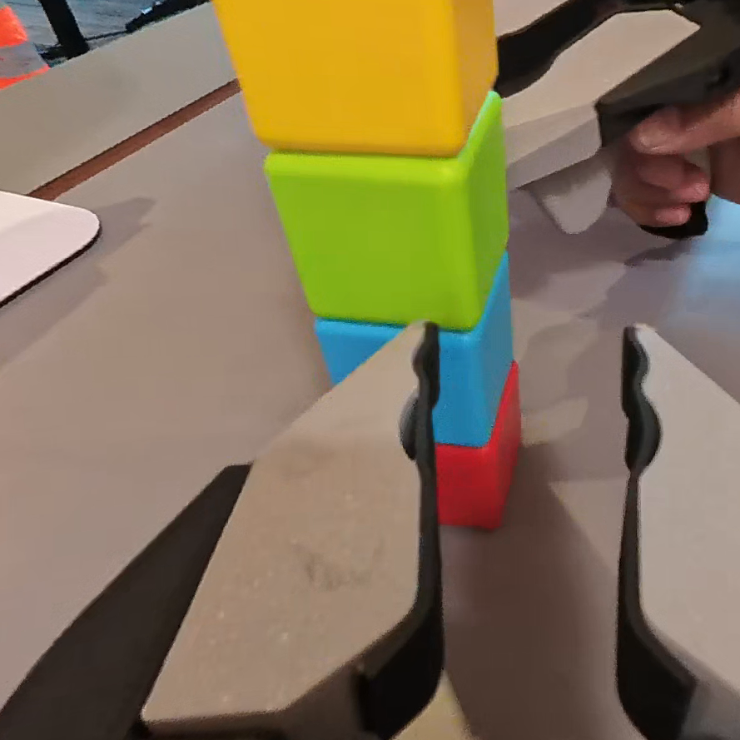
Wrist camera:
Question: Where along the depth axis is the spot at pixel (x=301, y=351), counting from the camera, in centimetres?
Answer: Roughly 29.7 centimeters.

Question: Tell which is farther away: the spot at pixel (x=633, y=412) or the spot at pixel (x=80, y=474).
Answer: The spot at pixel (x=80, y=474).

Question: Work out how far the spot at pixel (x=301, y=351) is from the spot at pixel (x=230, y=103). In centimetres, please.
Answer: Roughly 29.0 centimeters.

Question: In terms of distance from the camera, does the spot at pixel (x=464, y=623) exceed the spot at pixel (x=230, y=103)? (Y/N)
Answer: N.

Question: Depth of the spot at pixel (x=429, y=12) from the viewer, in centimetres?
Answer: Roughly 11.3 centimeters.

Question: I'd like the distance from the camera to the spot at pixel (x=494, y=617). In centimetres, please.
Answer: Roughly 19.0 centimeters.

